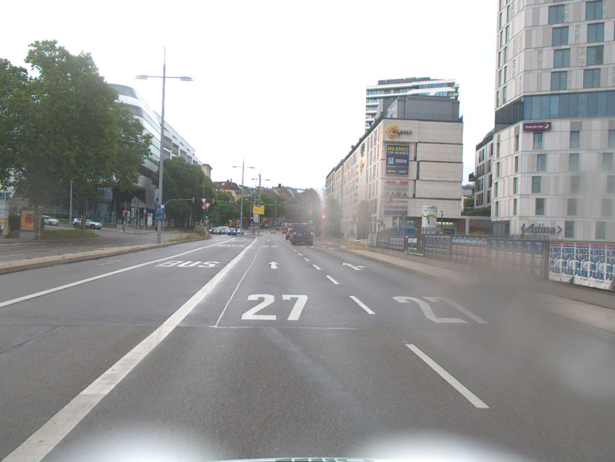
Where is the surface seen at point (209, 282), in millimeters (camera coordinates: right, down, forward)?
(-2735, 1361, 17313)

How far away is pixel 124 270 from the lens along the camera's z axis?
20789 mm

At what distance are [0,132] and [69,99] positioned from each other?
20.1ft

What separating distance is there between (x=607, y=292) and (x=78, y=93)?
49.8 metres

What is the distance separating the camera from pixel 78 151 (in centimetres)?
5379

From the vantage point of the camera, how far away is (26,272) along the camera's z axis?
63.5 feet

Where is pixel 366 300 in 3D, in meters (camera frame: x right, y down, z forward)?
(1.29, 1.44, 13.53)

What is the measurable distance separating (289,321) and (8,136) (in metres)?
50.9

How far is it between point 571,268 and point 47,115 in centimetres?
4944

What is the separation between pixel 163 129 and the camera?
158 ft

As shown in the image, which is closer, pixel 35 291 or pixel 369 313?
pixel 369 313

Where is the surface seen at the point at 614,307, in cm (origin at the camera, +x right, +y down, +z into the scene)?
(586, 139, 1202)

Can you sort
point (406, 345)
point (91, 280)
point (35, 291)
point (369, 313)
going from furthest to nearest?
point (91, 280)
point (35, 291)
point (369, 313)
point (406, 345)

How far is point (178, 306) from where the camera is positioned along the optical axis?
39.2ft

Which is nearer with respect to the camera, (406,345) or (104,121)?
(406,345)

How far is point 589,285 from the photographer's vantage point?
42.6ft

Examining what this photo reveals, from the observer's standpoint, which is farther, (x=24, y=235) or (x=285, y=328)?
(x=24, y=235)

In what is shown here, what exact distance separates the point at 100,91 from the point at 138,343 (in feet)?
165

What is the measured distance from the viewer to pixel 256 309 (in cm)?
1164

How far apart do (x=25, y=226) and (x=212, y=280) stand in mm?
43952

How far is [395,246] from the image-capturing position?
1304 inches

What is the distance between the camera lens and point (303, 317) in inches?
425

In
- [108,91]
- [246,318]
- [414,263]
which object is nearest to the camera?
[246,318]
